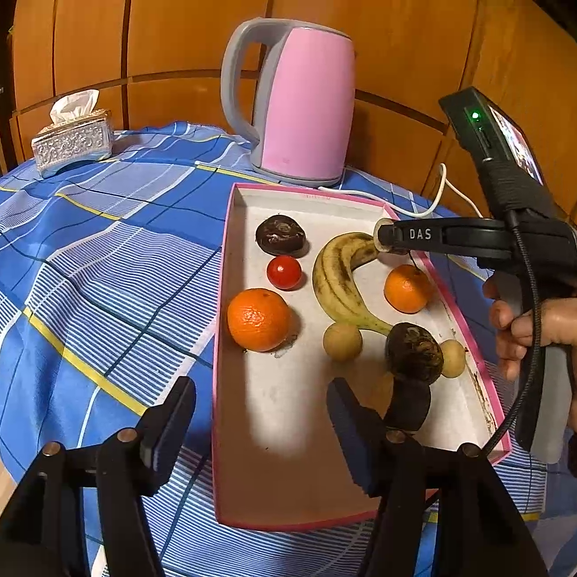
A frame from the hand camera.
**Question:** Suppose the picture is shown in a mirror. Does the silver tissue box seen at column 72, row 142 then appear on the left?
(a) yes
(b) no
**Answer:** (b)

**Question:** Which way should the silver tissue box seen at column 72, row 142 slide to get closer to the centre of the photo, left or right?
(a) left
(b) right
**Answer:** (b)

